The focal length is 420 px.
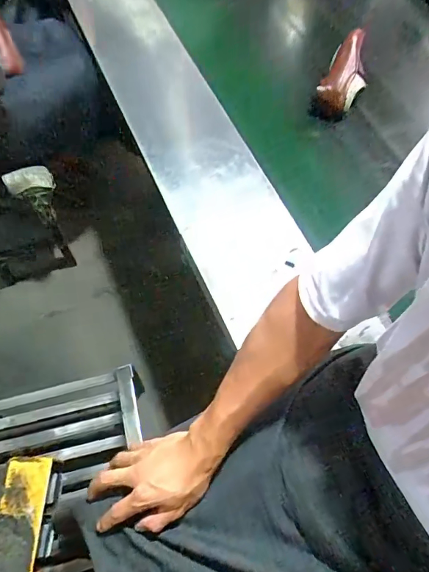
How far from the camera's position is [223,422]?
0.503 metres

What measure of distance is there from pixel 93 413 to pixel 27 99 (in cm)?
81.0

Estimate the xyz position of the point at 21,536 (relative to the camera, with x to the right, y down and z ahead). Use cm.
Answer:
(-40.2, 52.1, 87.5)

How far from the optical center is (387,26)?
3.484ft

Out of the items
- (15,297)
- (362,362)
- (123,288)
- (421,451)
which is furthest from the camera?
(15,297)

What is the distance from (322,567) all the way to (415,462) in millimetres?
192

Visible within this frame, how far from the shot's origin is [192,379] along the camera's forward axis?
130.8 cm

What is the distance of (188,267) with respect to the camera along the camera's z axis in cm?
125.5

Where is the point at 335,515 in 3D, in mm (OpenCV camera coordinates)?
(149, 283, 519)

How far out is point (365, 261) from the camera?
369 millimetres

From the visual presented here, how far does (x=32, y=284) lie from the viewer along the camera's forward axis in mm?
1514

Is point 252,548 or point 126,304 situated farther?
point 126,304

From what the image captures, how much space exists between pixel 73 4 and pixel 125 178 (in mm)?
516

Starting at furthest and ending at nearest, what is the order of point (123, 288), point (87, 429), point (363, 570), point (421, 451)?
point (123, 288) → point (87, 429) → point (363, 570) → point (421, 451)

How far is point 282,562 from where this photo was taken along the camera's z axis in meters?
0.508

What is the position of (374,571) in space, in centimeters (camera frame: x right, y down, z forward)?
(18.1, 32.4, 47.7)

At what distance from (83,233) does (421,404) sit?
4.214 feet

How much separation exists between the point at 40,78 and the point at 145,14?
0.355m

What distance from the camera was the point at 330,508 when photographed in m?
0.523

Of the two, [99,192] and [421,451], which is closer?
[421,451]

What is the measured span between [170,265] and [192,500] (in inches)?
31.70

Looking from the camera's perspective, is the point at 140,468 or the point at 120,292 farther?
the point at 120,292

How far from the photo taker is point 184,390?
1.301 metres
